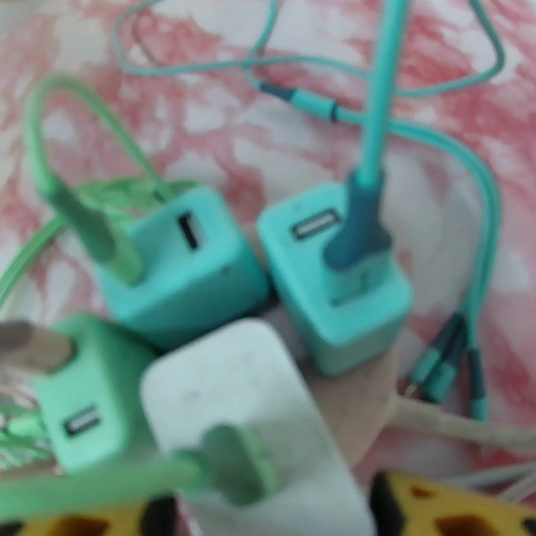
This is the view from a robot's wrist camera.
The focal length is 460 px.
Suppose a depth sensor read the round beige socket at pixel column 375, row 395 as exactly as far away as the white plug at pixel column 306, row 501, and the reading for the white plug at pixel column 306, row 501 was accurate. Was the reading for the round beige socket at pixel column 375, row 395 too high or too low?
too low
After swapping the green plug at pixel column 89, row 398 with the white plug at pixel column 306, row 501, is the white plug at pixel column 306, row 501 on the left or right side of the green plug at pixel column 89, row 398, as seen by the camera?
left
Imagine walking toward the camera from a point far beyond both objects along its line of sight. Which would you reach second, the round beige socket at pixel column 375, row 395 or the white plug at pixel column 306, row 501?
the white plug
Splitting the picture with one vertical line so the green plug at pixel column 89, row 398 and the white plug at pixel column 306, row 501 land on different sides, which side gets the green plug at pixel column 89, row 398: left or right?
left
